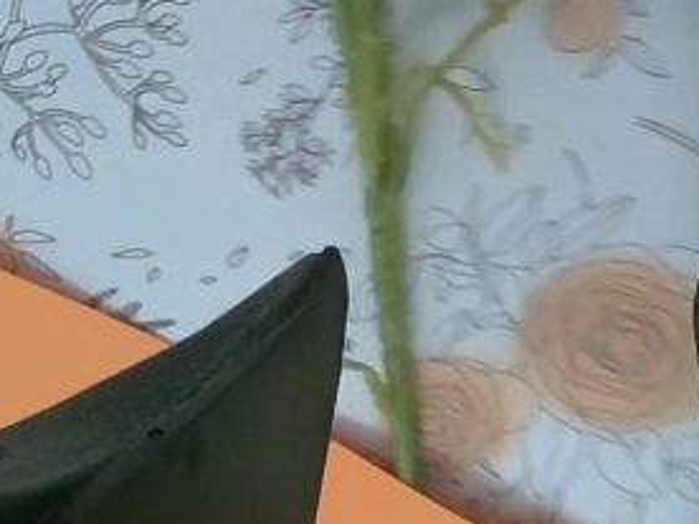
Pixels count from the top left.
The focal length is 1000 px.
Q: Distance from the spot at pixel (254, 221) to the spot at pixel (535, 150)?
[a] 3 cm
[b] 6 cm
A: b
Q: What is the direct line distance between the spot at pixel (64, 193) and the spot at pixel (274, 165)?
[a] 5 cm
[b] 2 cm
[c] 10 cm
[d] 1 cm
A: a
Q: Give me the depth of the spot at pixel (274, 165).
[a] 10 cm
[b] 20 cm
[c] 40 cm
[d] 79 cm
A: b
